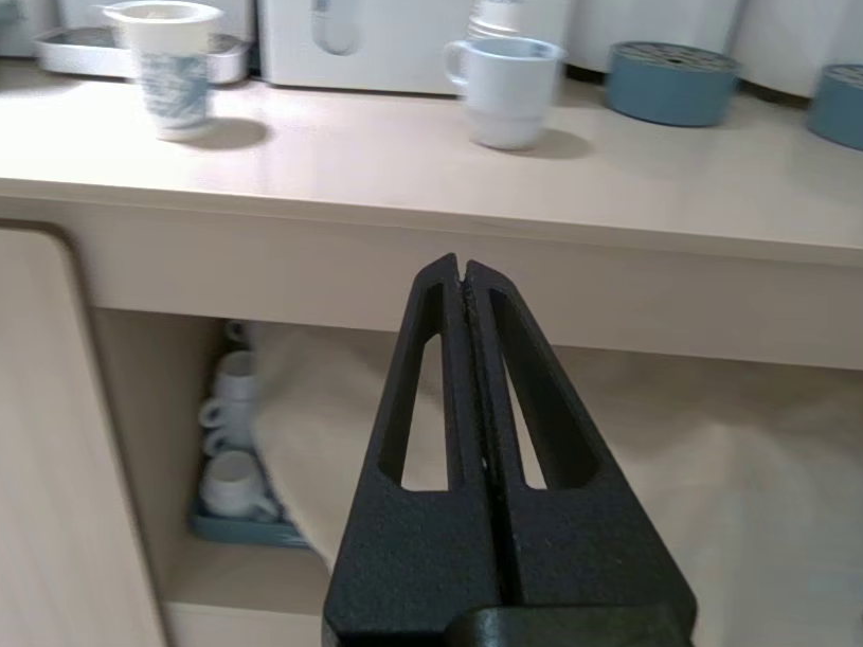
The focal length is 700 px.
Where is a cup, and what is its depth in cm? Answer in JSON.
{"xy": [502, 71], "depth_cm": 52.0}
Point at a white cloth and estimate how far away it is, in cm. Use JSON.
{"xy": [747, 447], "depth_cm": 71.1}
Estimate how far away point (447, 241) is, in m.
0.47
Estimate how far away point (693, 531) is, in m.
0.72
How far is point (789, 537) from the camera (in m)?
0.73
